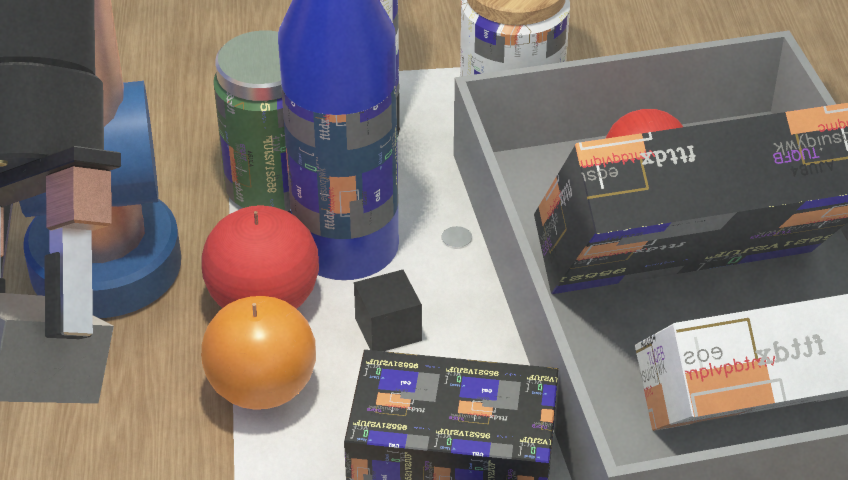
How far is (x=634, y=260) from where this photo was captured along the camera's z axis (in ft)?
3.694

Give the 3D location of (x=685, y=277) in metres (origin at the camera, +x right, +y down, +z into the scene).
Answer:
(0.184, 0.026, 1.191)

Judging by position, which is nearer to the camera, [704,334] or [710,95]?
[704,334]

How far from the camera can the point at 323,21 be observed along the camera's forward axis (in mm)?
1055

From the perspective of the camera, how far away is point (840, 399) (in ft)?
3.636

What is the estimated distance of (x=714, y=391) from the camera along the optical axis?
100.3 centimetres

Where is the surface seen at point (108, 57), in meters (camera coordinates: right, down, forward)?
(-0.200, -0.116, 1.075)

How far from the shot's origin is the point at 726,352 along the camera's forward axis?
1009 millimetres

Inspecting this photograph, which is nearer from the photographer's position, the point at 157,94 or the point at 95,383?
the point at 95,383

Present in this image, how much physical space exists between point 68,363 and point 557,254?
545mm

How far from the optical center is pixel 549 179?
1.266m

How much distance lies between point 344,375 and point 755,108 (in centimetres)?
41.2

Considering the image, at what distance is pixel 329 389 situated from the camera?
1119 mm

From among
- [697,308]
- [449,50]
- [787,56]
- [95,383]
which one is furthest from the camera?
[449,50]

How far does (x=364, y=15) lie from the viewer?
106.1 cm

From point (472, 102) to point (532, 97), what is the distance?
63mm

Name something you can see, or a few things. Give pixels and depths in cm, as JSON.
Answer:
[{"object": "block", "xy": [388, 311], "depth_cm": 112.2}, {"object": "box", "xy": [449, 419], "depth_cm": 101.9}]

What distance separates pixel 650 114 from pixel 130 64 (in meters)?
0.436
